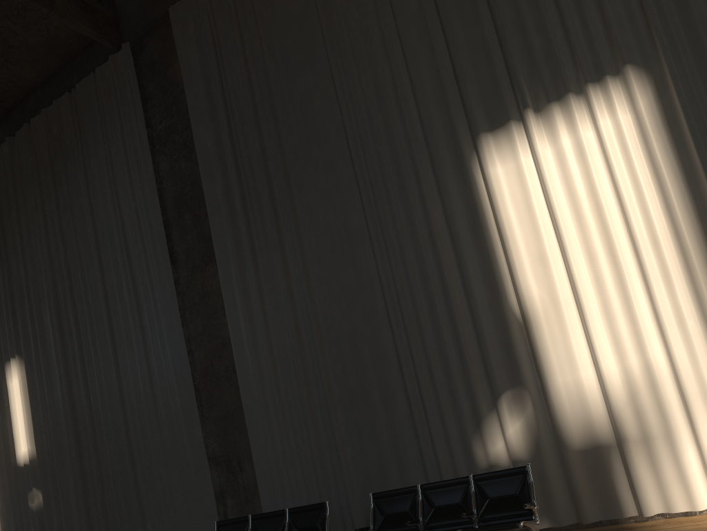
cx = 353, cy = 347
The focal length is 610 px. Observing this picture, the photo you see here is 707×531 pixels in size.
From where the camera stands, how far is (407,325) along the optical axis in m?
7.26

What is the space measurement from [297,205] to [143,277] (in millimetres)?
3157

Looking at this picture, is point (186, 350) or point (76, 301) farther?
point (76, 301)

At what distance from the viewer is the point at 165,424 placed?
9409mm

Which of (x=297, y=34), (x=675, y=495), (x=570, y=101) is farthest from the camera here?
(x=297, y=34)

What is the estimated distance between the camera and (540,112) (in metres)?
6.59

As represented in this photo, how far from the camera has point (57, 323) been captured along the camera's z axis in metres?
10.8

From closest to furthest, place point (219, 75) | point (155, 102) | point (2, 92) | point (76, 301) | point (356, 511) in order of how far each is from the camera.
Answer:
1. point (356, 511)
2. point (219, 75)
3. point (155, 102)
4. point (76, 301)
5. point (2, 92)

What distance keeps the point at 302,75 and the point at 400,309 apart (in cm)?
355

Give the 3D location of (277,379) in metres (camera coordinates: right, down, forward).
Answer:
(-1.03, 0.43, 8.29)

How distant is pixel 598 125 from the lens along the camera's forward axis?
245 inches

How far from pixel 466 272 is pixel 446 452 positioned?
6.86 ft

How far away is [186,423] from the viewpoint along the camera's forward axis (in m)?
9.17

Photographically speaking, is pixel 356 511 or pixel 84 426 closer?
pixel 356 511

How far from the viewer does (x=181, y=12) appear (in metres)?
9.46

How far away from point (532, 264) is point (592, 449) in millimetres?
2037

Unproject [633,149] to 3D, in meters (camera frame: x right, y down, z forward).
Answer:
(2.80, -1.98, 6.07)

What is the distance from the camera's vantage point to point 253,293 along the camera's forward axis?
28.4 ft

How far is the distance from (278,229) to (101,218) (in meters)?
3.88

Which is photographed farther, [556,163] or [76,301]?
[76,301]

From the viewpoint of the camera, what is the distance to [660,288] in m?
5.91

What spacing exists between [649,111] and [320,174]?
392 centimetres

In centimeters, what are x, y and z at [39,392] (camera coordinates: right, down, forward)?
(-574, 82, 1110)
